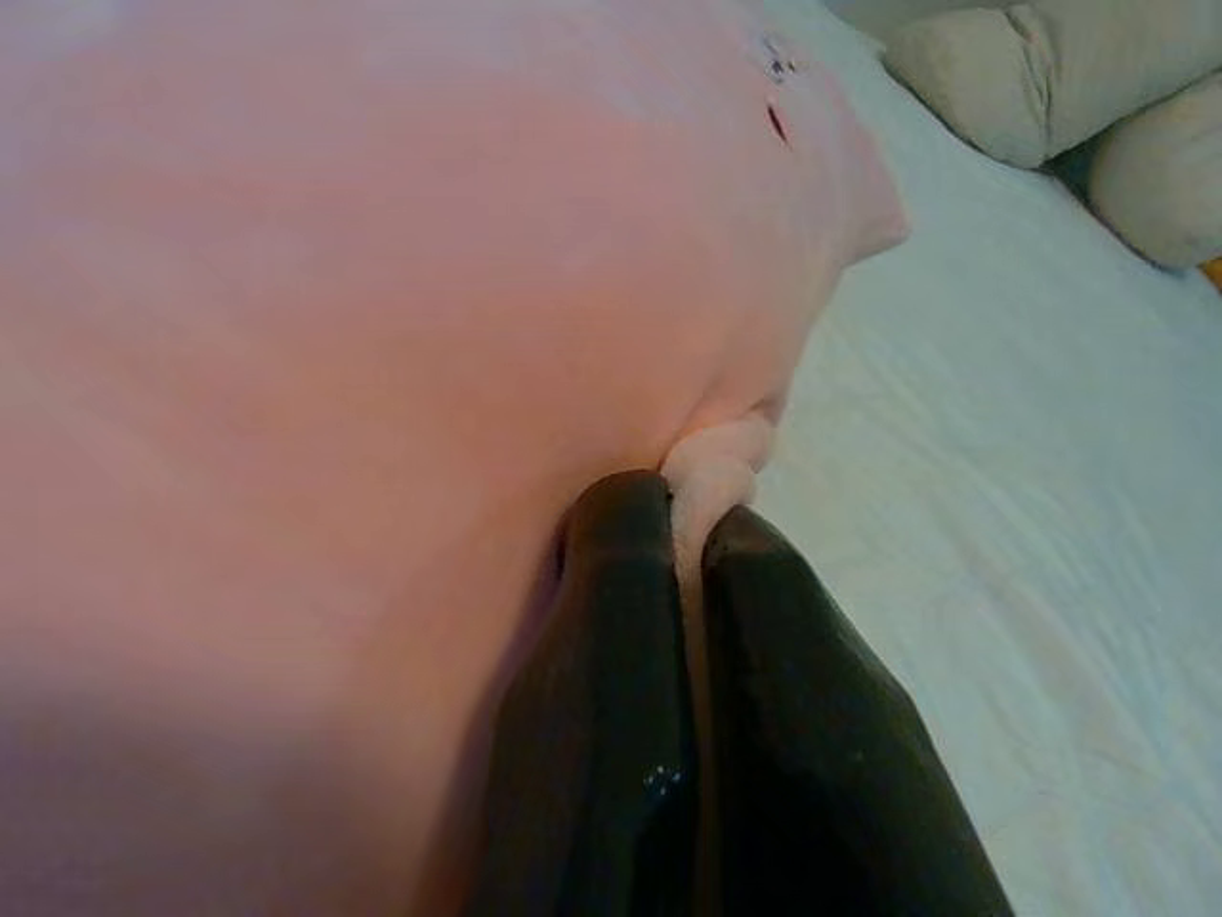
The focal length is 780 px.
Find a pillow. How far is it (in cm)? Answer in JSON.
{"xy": [1024, 77], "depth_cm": 89.6}
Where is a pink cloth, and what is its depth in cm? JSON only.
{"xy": [329, 511], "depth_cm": 7.8}
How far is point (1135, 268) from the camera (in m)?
0.859
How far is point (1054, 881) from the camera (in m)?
0.294
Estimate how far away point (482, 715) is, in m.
0.073
